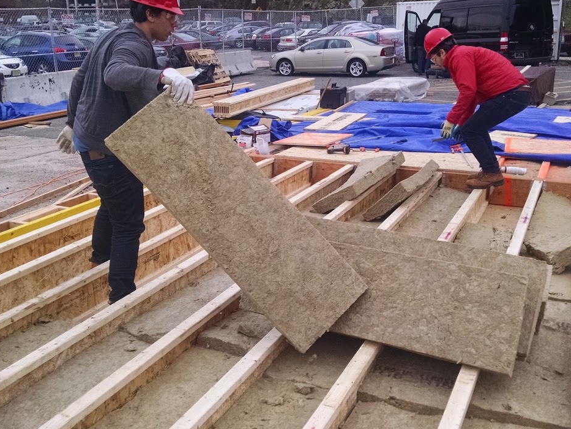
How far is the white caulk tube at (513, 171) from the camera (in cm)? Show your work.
Edge pixels: (500, 169), (526, 171)
Physical size ≈ 23.8 cm
Apparent size = √((526 - 500)² + (171 - 169)²) = 26 px
Focal length ≈ 590 px
Distance = focal length × physical size / apparent size = 590 × 23.8 / 26 = 540.1 cm
